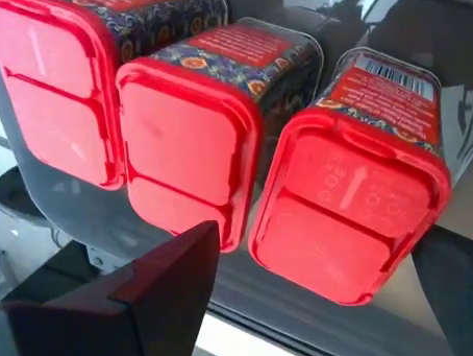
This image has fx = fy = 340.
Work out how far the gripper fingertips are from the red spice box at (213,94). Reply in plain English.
The Euclidean distance from the gripper fingertips to the red spice box at (213,94) is 5.5 centimeters.
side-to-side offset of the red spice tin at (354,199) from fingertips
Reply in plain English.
Lining my fingers up with the red spice tin at (354,199) takes a sideways move of 0.9 centimeters right.
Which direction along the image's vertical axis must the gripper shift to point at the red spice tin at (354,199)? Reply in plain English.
From the wrist cam's viewpoint, getting the tool on the red spice tin at (354,199) means going up.
